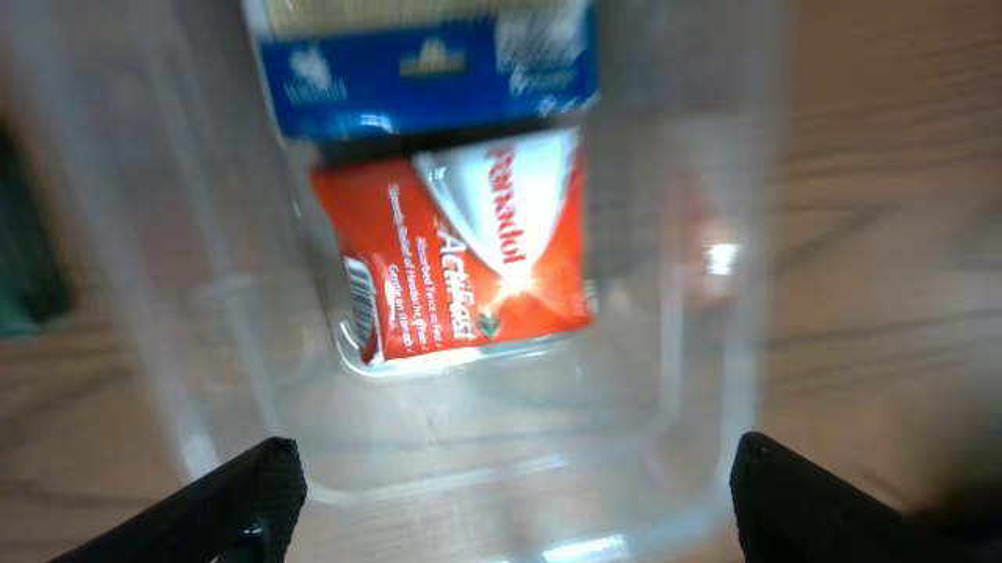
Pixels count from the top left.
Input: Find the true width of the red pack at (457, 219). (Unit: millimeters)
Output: Approx. 79mm
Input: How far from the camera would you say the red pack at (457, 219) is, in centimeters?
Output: Approx. 16.1cm
